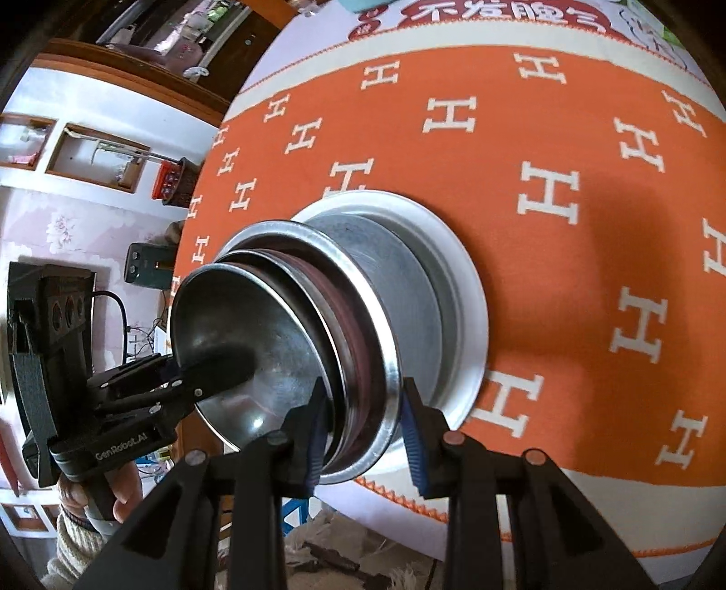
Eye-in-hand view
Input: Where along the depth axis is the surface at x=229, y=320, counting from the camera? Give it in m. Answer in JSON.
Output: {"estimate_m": 0.148}
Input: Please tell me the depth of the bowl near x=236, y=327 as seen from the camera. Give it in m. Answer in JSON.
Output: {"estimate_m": 0.151}
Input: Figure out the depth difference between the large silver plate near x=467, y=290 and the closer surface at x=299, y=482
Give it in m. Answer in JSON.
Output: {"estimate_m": 0.099}
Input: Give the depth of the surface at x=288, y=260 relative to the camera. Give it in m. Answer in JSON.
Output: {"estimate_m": 0.111}
